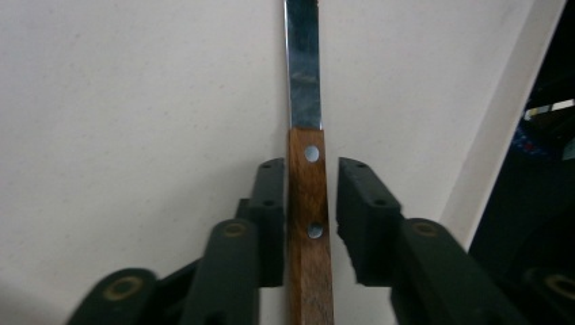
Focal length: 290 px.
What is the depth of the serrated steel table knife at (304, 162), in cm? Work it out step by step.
Real size ≈ 1.1 cm
Endpoints: (289, 163), (324, 161)
Size in the image = √((324 − 289)² + (163 − 161)²) = 35 px
Distance from the camera = focal length × real size / size in the image = 290 × 1.1 / 35 = 9.1 cm
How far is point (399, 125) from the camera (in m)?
0.134
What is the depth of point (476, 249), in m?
0.150
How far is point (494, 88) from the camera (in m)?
0.157
